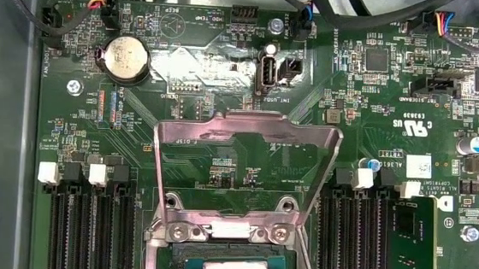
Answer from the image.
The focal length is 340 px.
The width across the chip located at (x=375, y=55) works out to 1.1 centimeters.
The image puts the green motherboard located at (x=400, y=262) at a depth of 15.0 centimeters.
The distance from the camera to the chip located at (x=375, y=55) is 16.9 centimeters.
